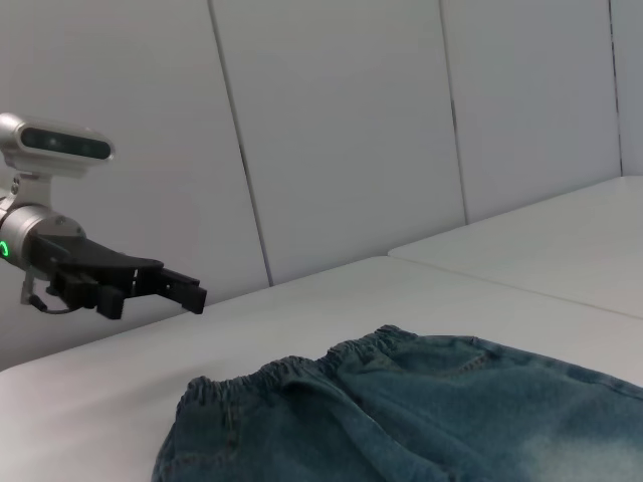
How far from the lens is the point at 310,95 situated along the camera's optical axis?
0.916 m

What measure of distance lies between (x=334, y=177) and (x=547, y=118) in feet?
1.436

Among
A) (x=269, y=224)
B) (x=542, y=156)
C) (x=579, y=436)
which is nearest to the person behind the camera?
(x=579, y=436)

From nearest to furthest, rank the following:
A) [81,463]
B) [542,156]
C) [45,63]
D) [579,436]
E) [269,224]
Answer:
[579,436] → [81,463] → [45,63] → [269,224] → [542,156]

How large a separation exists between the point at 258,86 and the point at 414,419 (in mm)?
572

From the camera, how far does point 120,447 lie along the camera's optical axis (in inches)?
20.78

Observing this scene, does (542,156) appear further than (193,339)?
Yes

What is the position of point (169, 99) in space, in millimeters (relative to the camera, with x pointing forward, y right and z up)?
(828, -215, 194)

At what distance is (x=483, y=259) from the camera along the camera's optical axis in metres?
0.869

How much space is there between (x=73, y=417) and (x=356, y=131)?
0.577 metres

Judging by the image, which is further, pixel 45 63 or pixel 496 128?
pixel 496 128

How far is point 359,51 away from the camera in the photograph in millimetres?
939

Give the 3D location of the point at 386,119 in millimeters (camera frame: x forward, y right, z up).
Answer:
(979, 93, 198)

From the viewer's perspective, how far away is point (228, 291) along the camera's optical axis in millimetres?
913

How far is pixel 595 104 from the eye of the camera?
3.782 feet

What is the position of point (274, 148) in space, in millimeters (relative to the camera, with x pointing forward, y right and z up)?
(904, -79, 141)

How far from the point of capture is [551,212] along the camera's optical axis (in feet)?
3.468

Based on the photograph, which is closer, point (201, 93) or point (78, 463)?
point (78, 463)

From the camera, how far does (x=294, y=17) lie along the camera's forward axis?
34.89 inches

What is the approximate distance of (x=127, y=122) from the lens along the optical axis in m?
0.811

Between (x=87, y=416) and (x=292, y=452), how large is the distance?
25.0 cm

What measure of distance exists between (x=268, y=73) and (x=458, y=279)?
1.307 ft

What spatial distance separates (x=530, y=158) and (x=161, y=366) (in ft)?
2.485
